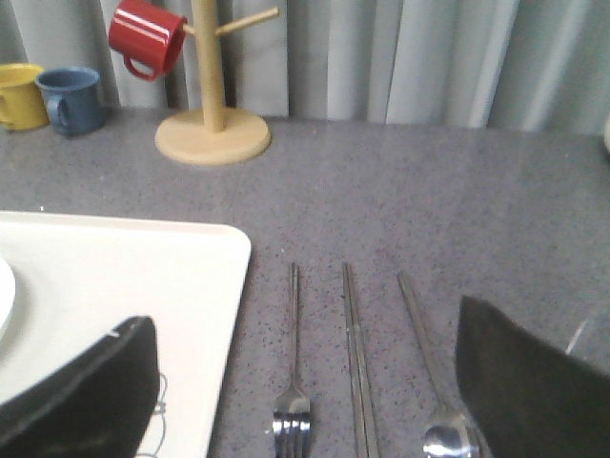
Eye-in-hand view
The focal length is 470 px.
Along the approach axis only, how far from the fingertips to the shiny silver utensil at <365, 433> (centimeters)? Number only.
14.3
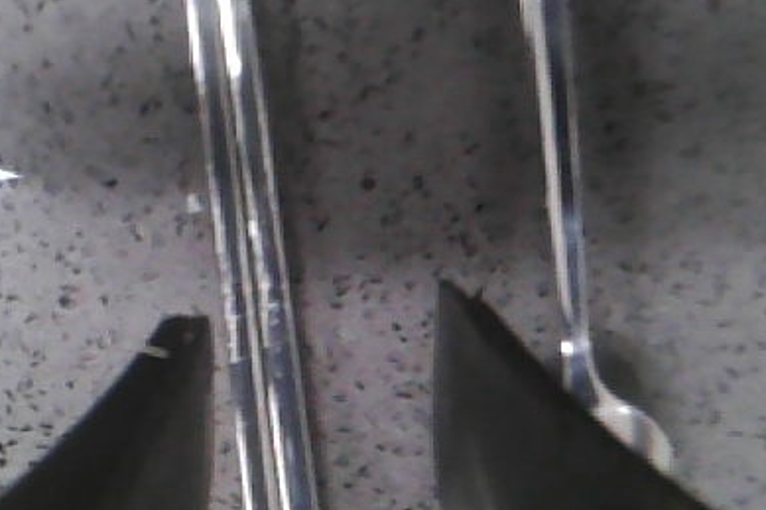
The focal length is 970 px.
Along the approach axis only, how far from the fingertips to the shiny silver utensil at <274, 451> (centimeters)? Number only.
4.6
